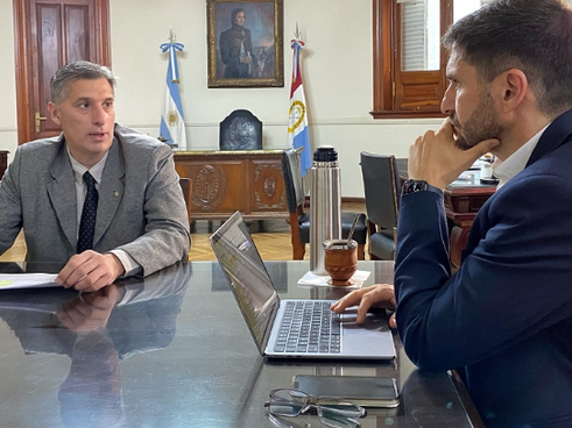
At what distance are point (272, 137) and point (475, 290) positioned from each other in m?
7.36

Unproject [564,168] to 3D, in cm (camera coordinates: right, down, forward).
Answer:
(38, -6, 104)

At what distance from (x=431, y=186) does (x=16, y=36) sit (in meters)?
7.61

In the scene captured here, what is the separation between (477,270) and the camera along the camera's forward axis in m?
1.05

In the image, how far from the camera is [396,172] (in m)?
3.64

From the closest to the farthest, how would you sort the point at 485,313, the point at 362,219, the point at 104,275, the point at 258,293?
the point at 485,313
the point at 258,293
the point at 104,275
the point at 362,219

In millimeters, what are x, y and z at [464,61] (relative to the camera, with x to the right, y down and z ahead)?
(281, -242, 1187)

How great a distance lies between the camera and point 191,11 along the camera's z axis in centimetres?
813

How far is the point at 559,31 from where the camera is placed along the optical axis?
113 cm

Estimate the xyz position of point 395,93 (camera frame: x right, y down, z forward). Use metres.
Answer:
(1.18, -1.30, 8.09)

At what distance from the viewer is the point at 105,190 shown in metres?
2.11

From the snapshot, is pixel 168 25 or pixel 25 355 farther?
pixel 168 25

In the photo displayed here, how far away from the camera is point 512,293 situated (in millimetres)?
1017

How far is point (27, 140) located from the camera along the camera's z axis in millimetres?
8122

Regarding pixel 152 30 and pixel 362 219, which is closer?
pixel 362 219

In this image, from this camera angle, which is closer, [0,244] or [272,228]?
[0,244]

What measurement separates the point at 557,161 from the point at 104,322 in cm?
79

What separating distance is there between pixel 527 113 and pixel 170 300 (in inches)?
29.9

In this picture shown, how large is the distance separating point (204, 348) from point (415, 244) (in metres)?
0.37

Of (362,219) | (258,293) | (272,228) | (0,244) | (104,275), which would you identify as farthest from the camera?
(272,228)

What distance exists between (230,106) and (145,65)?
103cm

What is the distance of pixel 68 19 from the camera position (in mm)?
8104

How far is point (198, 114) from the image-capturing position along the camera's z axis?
8285mm
